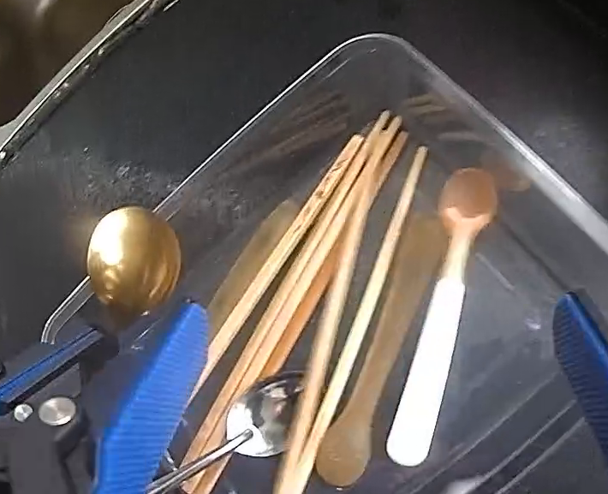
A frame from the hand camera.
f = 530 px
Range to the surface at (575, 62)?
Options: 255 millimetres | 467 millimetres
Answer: 255 millimetres
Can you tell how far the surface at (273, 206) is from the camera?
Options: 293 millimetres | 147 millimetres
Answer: 293 millimetres
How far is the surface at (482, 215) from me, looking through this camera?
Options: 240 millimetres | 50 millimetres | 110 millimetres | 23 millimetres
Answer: 240 millimetres
